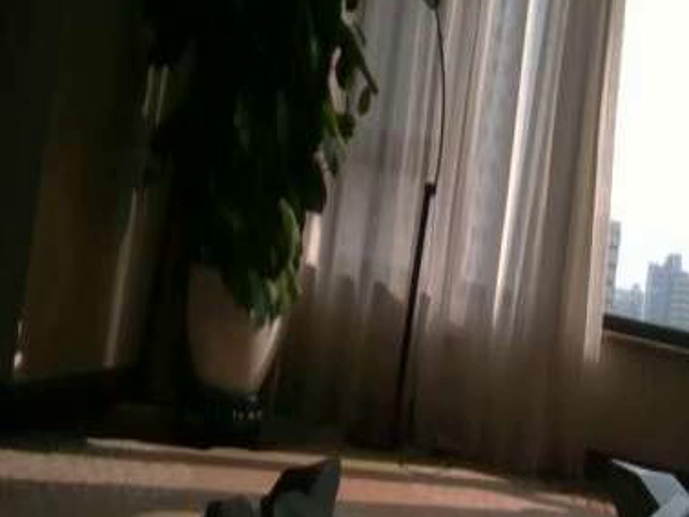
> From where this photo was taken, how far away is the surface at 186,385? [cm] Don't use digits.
one hundred ninety-eight centimetres
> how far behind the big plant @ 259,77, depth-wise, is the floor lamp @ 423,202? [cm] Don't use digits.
fifty centimetres
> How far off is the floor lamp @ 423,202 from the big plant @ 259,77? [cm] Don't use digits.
seventy-nine centimetres
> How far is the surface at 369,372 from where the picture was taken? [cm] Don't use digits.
two hundred forty-nine centimetres
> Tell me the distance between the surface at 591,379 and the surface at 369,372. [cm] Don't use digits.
ninety-two centimetres
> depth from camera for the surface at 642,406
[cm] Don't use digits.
two hundred twenty-eight centimetres
